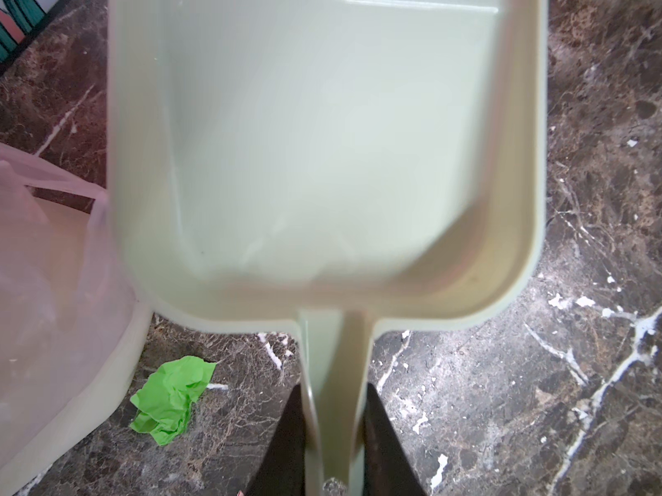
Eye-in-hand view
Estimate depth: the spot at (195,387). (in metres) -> 0.272 metres
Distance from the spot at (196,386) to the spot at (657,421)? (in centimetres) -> 41.5 centimetres
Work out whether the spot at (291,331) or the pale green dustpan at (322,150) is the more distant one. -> The pale green dustpan at (322,150)
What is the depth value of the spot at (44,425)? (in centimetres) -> 15.8 centimetres
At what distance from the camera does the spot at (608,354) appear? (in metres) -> 0.247 metres
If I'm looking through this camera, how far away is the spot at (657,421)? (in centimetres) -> 24.4 centimetres
